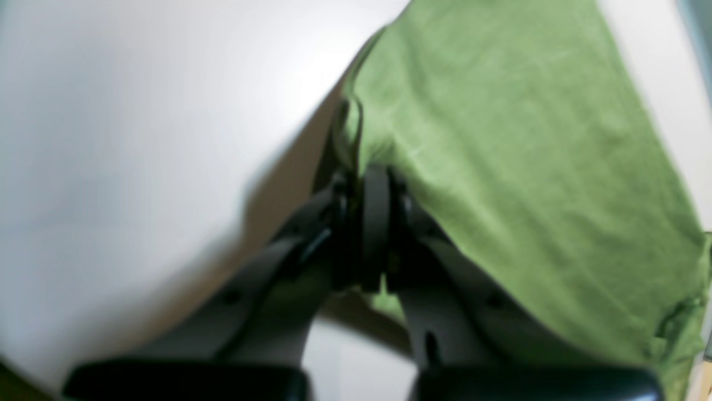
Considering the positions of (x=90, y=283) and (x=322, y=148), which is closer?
(x=90, y=283)

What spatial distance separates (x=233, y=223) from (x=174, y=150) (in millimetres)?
38

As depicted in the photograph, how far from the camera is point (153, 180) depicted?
12.2 cm

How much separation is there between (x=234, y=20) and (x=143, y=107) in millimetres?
56

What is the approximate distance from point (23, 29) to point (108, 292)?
9.9 cm

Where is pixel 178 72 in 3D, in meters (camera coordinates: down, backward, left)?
(-0.055, -0.126, 0.077)

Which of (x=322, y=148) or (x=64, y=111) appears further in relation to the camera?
(x=322, y=148)

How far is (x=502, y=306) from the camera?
0.203ft

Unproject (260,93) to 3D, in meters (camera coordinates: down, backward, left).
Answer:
(-0.051, -0.141, 0.048)

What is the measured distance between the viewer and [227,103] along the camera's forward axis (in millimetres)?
135

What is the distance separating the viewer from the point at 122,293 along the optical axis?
0.117 metres

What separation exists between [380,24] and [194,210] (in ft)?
0.456

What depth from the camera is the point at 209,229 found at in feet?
0.430

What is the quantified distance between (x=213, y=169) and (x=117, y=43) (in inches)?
2.32

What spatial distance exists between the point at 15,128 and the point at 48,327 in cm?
7.1

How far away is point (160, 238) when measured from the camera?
12.3 cm

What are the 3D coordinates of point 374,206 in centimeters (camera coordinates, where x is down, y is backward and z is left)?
(0.1, -9.6, -0.4)

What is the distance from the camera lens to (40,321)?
4.16 inches

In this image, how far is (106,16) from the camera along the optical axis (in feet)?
0.377

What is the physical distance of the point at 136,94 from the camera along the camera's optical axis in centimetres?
11.9

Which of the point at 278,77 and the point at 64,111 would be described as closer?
the point at 64,111
